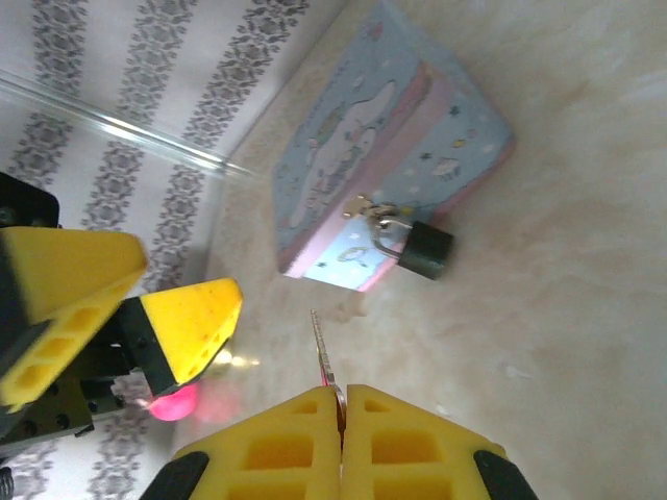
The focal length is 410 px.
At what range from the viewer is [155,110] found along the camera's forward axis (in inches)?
31.83

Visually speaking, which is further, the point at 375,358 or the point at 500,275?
the point at 375,358

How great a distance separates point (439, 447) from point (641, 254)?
16.0 cm

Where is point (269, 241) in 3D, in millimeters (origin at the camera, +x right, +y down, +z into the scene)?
(-88, -18, 560)

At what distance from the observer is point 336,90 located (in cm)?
30.5

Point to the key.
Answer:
(325, 359)

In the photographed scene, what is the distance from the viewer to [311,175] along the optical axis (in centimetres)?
30.5

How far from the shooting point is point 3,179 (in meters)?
0.195

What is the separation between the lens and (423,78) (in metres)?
0.213

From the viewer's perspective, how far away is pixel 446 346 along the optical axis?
250 mm

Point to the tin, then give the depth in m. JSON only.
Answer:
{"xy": [386, 156], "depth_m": 0.232}

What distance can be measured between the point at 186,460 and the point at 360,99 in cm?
25.0

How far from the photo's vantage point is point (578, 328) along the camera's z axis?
0.187 metres

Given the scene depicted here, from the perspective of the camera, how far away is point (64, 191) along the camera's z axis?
772mm

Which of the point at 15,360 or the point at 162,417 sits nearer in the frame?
the point at 15,360

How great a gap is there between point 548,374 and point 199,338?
0.182 m

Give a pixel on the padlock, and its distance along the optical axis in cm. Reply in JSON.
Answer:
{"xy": [428, 250], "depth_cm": 25.9}

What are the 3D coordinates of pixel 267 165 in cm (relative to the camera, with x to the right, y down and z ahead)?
(-10.7, -14.4, 66.2)

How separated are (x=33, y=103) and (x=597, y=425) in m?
0.976

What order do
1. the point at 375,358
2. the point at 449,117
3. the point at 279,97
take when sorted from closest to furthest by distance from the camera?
1. the point at 449,117
2. the point at 375,358
3. the point at 279,97
